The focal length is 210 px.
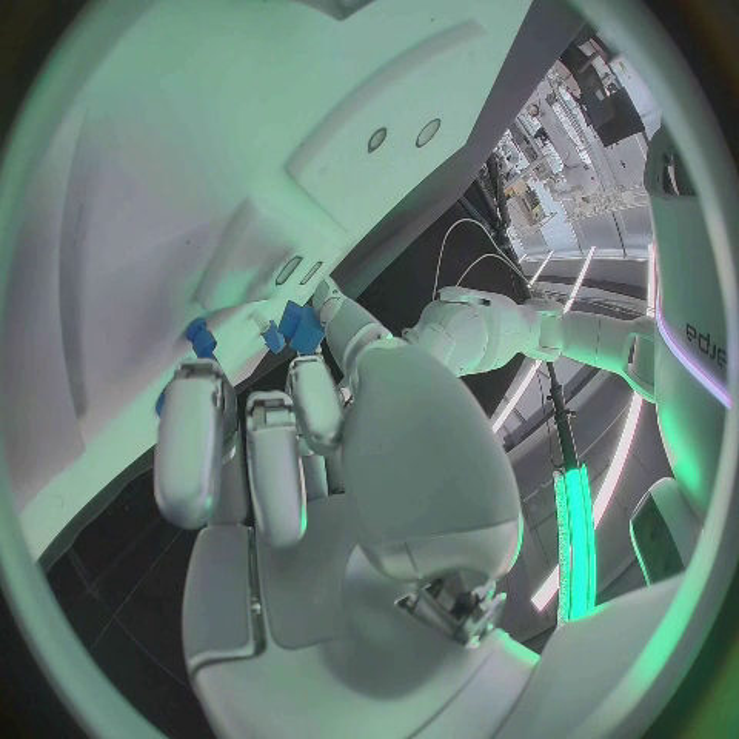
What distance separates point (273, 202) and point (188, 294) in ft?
0.178

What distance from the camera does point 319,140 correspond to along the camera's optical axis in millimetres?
65

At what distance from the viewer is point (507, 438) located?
2859 millimetres

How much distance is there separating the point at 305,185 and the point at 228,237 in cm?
3.9

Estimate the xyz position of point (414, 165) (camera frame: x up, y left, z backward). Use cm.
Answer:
(13.2, -4.3, -13.4)

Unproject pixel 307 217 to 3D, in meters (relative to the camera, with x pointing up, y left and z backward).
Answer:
(0.071, 0.032, -0.107)

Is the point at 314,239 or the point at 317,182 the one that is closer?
the point at 317,182

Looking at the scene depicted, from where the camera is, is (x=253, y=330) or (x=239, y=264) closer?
(x=239, y=264)

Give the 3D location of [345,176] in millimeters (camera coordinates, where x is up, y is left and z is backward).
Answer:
(82, 9, -92)

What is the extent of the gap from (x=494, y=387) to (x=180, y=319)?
1493 millimetres

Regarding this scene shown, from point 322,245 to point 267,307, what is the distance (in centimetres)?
6.7

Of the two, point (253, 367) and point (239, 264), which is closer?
point (239, 264)

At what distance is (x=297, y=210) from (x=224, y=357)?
0.439 feet

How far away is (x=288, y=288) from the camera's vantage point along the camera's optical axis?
0.159m

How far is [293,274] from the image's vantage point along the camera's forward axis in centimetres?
14.6

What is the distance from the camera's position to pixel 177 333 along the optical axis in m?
0.088

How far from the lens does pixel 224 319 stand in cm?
12.4

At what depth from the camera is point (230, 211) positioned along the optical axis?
0.214 feet

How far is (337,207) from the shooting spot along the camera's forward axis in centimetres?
11.5

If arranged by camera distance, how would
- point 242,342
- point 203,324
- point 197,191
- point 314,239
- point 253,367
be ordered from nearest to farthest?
point 197,191
point 203,324
point 314,239
point 242,342
point 253,367

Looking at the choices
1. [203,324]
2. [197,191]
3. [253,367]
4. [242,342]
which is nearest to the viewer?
[197,191]

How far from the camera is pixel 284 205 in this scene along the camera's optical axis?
0.282 feet

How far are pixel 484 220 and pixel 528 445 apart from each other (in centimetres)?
299.1
